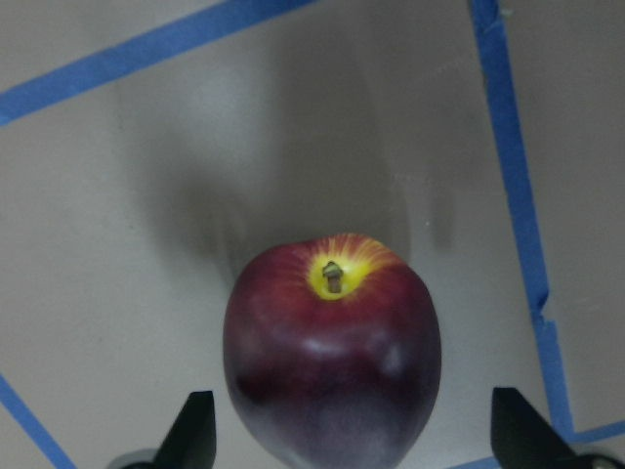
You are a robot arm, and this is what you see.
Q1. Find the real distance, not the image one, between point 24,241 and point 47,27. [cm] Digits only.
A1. 8.1

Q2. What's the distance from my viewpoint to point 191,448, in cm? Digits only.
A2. 12.0

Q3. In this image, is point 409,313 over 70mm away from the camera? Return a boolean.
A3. True

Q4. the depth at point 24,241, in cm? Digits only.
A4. 17.8

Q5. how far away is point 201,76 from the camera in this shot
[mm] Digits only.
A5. 157

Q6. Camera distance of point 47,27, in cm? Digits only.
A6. 14.9

